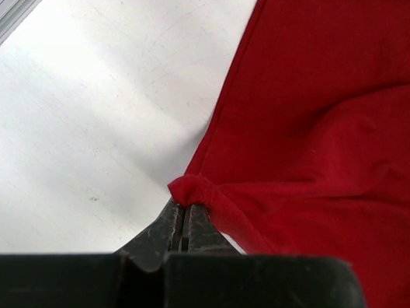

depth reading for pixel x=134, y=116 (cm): 29.4
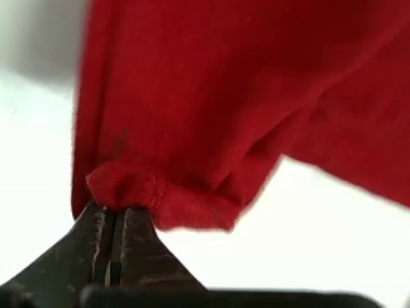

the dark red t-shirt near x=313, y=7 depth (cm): 18.9
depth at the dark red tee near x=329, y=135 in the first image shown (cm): 30.5
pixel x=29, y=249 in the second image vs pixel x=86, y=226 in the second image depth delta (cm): 10.3
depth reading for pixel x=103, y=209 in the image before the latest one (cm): 29.3
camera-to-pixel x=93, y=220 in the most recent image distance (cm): 11.6
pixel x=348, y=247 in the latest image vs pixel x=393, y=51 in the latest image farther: pixel x=348, y=247 in the latest image
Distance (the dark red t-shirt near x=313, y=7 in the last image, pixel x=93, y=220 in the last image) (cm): 12.0
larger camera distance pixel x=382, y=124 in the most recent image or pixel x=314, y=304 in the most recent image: pixel x=382, y=124 in the most recent image
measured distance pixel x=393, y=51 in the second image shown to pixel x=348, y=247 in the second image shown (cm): 12.1
